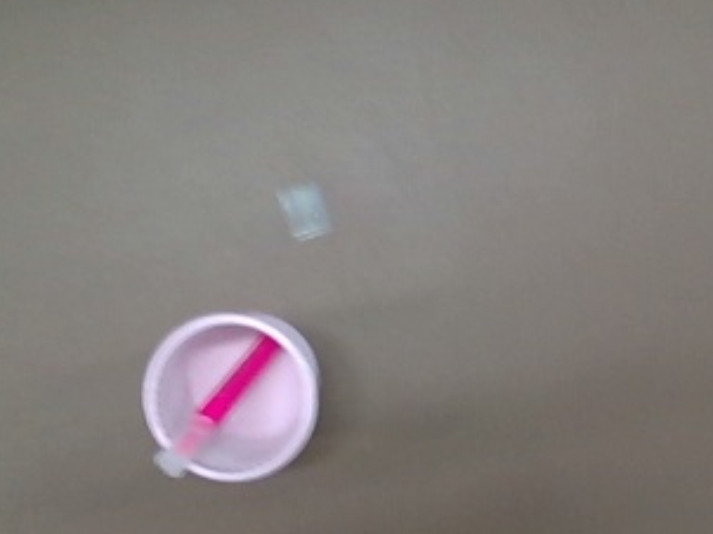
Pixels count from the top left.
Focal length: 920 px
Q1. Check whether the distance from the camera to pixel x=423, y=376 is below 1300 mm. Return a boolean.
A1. True

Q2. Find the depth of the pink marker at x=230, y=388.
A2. 547 mm.

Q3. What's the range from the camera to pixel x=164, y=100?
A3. 572 mm.

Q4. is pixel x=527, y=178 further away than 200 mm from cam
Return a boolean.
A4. True

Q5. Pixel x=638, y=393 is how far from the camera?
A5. 577 mm.

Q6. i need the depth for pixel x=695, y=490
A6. 579 mm.

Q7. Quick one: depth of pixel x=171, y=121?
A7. 572 mm.

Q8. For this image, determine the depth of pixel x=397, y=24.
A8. 568 mm.

